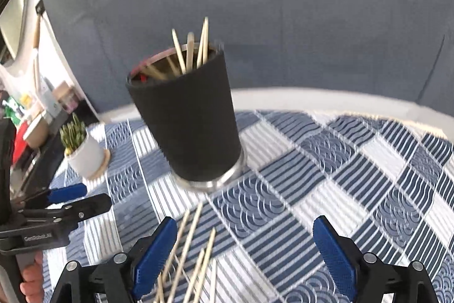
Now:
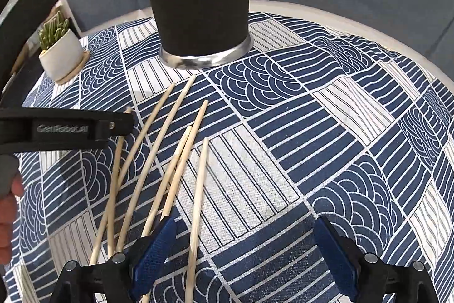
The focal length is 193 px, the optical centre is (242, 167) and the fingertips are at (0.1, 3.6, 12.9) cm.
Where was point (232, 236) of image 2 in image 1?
out of view
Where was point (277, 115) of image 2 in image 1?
[264, 235]
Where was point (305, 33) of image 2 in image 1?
[293, 133]
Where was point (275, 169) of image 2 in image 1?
[261, 279]
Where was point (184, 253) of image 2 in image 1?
out of view
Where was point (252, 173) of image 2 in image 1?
[245, 281]
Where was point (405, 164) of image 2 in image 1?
[375, 251]
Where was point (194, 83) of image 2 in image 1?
[203, 211]
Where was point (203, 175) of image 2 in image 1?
[214, 283]
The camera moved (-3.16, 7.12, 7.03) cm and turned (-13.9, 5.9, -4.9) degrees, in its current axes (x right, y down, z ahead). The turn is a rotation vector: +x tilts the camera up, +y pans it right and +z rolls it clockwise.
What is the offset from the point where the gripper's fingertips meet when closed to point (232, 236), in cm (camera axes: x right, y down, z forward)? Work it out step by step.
In image 1: out of view, so can't triangulate
Depth by eye ≈ 11.7 cm
Right of the camera ≈ -0.6 cm
Down from the camera ≈ 4.4 cm
Offset = (right, down, depth) − fingertips = (-0.6, 4.4, 11.7) − (0.1, 3.6, 12.9) = (-0.7, 0.8, -1.2) cm
Would closing now pinch that exact spot? yes
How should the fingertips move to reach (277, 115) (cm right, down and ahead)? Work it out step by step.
In image 1: (264, 235)
Lens distortion: too large to triangulate
Depth by eye ≈ 15.4 cm
Right of the camera ≈ 2.9 cm
Down from the camera ≈ -4.3 cm
Offset = (right, down, depth) − fingertips = (2.9, -4.3, 15.4) − (0.1, 3.6, 12.9) = (2.8, -7.9, 2.5) cm
Would closing now pinch that exact spot? no
